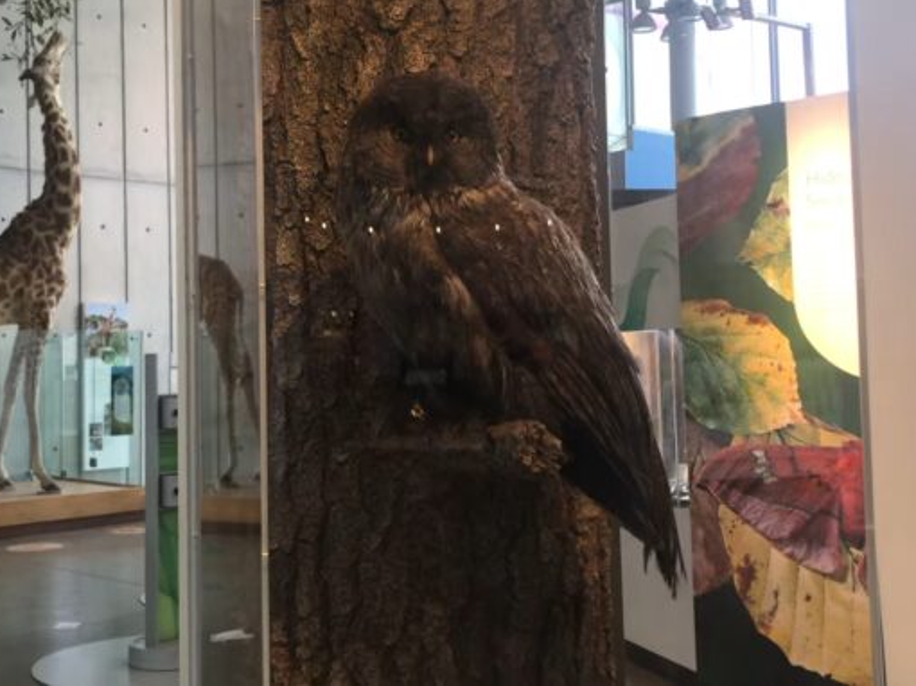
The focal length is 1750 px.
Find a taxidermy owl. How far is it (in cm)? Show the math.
Position in the image: (496, 295)
Edges: (363, 101), (679, 564)
Apparent size = √((679 - 363)² + (564 - 101)²) = 561 px
True size ≈ 46.0 cm
Depth = focal length · true size / apparent size = 1750 · 46.0 / 561 = 143.5 cm
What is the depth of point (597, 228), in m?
1.499
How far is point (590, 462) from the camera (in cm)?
142.9
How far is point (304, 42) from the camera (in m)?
1.487
